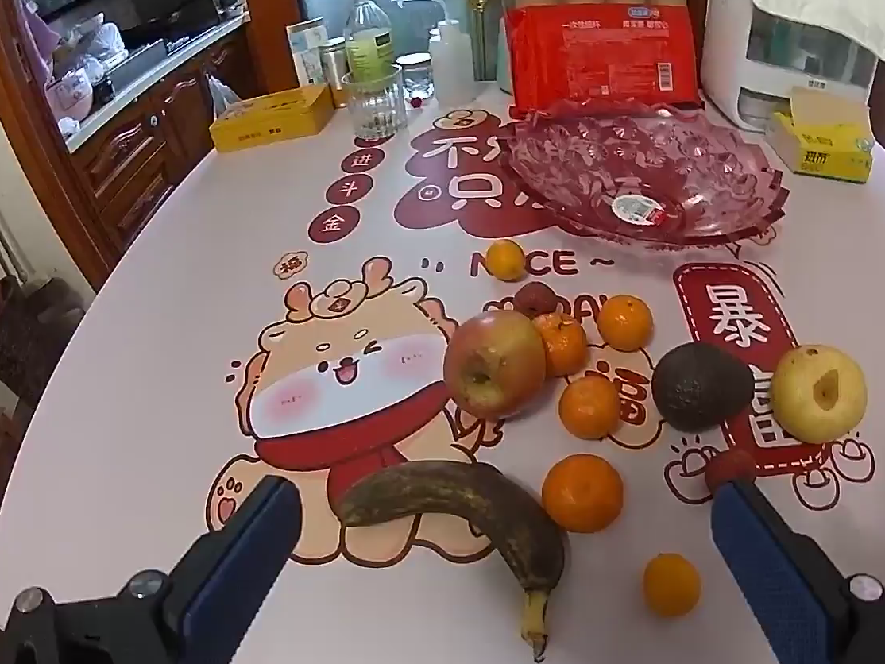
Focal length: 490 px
Q: Would the small orange at (581, 487) make it through a 0.068 meters-wide passage? Write 1 for yes and 0 for no.
A: 1
Q: How wide is the red-green apple at (496, 365), for grasping purposes?
A: It measures about 0.064 meters.
Q: From where this photo was taken, how far away is the brown banana?
A: Looks like 0.257 meters.
Q: Camera distance of the small orange at (581, 487)?
A: The camera is 0.253 meters from the small orange at (581, 487).
